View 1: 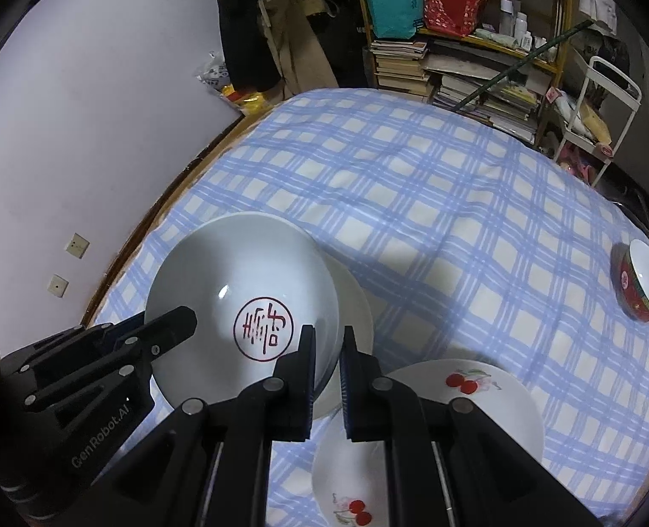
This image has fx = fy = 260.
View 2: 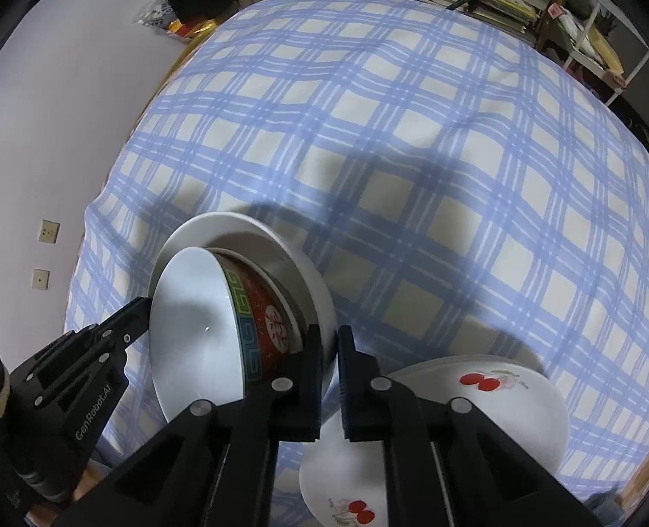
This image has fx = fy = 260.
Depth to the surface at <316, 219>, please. Maybe 0.168 m.
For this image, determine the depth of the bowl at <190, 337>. I'd say 0.146 m.
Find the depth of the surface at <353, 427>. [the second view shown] About 0.061 m.
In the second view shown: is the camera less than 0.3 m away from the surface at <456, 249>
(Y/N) Y
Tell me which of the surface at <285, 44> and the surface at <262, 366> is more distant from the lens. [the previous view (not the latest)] the surface at <285, 44>
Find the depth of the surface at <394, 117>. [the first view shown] 0.336 m or so.
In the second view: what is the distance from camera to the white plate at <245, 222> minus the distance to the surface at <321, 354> by 0.029 m
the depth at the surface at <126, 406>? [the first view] 0.063 m.
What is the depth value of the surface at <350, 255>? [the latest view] Depth: 0.162 m.
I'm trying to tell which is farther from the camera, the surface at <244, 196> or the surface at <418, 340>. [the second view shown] Looks like the surface at <244, 196>.
